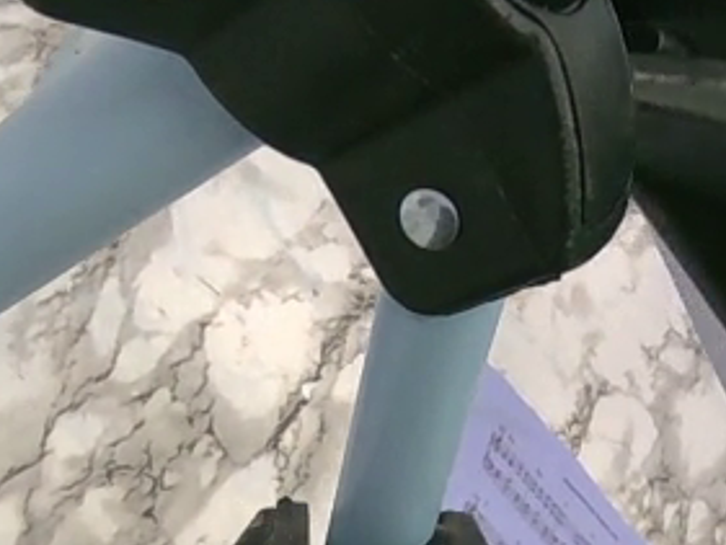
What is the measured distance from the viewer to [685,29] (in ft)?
0.365

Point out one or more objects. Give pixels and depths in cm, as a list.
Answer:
- black hub (357, 9): 9.2 cm

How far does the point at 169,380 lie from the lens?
13.95 inches

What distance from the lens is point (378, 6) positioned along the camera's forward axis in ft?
0.301

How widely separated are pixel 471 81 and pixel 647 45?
28 mm

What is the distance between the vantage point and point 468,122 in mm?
97

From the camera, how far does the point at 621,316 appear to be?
628 millimetres

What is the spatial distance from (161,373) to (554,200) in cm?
27.5

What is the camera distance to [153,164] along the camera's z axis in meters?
0.121

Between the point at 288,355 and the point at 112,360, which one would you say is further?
the point at 288,355

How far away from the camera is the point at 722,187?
0.440 feet

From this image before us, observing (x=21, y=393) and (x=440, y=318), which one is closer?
(x=440, y=318)

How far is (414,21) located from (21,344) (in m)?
0.256

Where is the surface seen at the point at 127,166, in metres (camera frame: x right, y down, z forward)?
(-0.027, -0.012, 0.121)

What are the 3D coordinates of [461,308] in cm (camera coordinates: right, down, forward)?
(1.0, 0.4, 10.5)

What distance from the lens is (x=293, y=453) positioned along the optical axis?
0.386 m

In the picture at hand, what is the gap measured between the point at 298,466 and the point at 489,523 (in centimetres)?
11.6

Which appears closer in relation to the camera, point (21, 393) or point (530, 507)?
point (21, 393)
